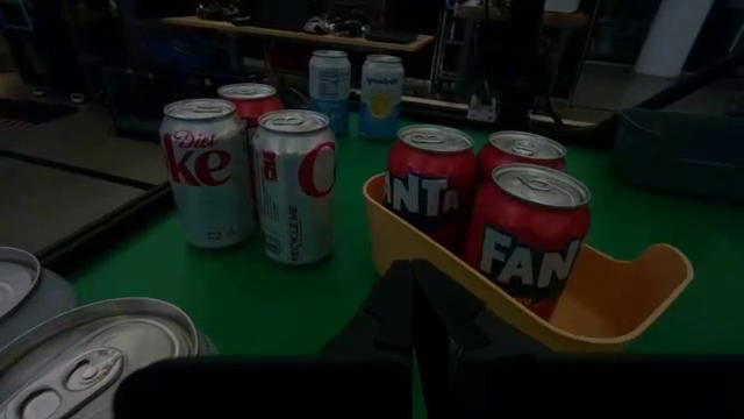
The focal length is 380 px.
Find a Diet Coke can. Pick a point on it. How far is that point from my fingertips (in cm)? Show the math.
Where the fingertips would meet: pixel (409, 279), depth ~ 11.0 cm
Diet Coke can: pixel (293, 140), depth ~ 27.4 cm
Ahead = object depth - fingertip depth = 27.4 - 11.0 = 16.4 cm
Right of the fingertips ~ -6.9 cm
Down from the fingertips ~ -7.2 cm
Total distance = sqrt(ahead**2 + right**2 + down**2) = sqrt(16.4**2 + (-6.9)**2 + (-7.2)**2) = 19.2 cm
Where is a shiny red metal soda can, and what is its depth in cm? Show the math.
Pixel: (515, 146)
Opposite edges: (478, 156), (564, 148)
Size in the image = sqrt((564 - 478)**2 + (156 - 148)**2) = 86 px
Real size ~ 6.3 cm
Distance from the camera = focal length * real size / size in the image = 380 * 6.3 / 86 = 27.8 cm
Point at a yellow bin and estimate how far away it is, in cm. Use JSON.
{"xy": [621, 292], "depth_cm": 27.6}
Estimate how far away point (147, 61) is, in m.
2.963
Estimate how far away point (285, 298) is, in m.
0.298
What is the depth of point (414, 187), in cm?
26.0
